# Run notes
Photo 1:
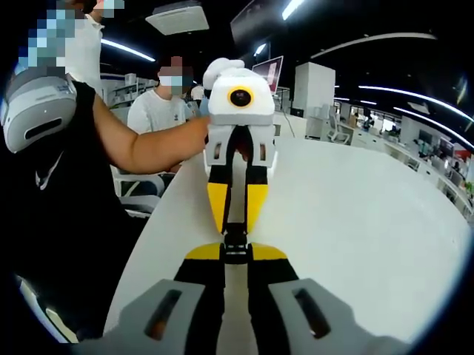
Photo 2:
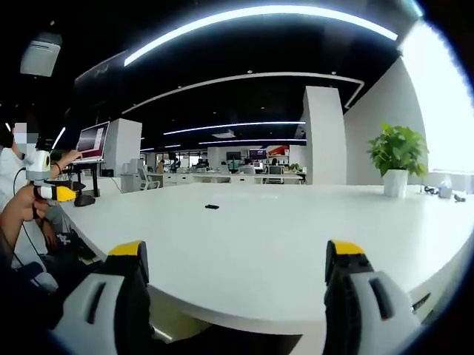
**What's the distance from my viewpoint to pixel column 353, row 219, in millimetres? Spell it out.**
two hundred ninety-one millimetres

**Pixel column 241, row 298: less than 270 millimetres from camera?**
yep

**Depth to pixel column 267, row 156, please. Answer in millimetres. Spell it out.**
four thousand five hundred forty-four millimetres

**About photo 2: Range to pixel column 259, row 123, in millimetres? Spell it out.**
four thousand three hundred ninety-eight millimetres

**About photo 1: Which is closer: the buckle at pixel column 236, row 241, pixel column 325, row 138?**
the buckle at pixel column 236, row 241

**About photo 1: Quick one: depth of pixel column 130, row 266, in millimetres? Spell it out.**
one hundred millimetres

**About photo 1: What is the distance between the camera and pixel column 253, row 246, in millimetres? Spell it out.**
one hundred one millimetres

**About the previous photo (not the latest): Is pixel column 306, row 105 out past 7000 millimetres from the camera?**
nope

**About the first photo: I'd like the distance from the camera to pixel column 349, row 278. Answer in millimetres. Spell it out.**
ninety-two millimetres

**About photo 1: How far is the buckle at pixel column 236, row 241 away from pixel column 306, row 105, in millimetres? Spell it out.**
four thousand eight hundred fifty-three millimetres

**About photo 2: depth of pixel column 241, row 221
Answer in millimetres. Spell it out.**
three hundred forty-six millimetres

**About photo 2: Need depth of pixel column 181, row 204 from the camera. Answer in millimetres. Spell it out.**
five hundred eight millimetres

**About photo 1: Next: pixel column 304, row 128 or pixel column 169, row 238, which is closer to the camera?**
pixel column 169, row 238

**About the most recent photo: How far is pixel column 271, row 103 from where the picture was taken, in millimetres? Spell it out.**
three thousand four hundred thirty-seven millimetres

